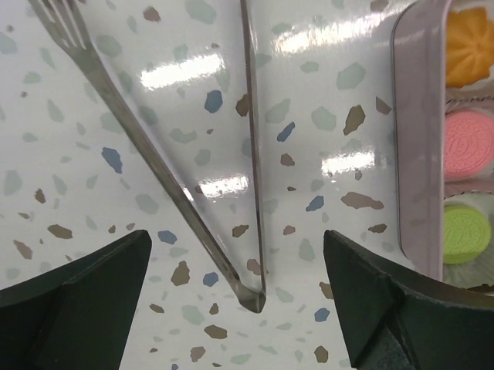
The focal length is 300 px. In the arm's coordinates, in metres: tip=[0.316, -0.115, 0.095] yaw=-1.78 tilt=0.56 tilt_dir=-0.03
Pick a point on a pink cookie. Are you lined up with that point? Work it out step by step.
Pink cookie: at (468, 142)
Going straight down, the gripper lands at: (251, 189)
Error right in the picture ≈ 0.138 m
Error up in the picture ≈ 0.040 m
Picture right, in the arm's axes = (cos(yaw), sin(yaw)) = (cos(-1.78), sin(-1.78)) = (-0.208, -0.978)
Picture up, in the arm's axes = (-sin(yaw), cos(yaw)) = (0.978, -0.208)
Move = error right × picture right + error up × picture up = 0.138 × (-0.208, -0.978) + 0.040 × (0.978, -0.208) = (0.010, -0.143) m
New position = tip + move = (0.316, -0.115) + (0.010, -0.143) = (0.326, -0.258) m
Length of the move = √(0.010² + (-0.143)²) = 0.143 m
Lined up (within 0.02 m)? 0.143 ≥ 0.02, so no
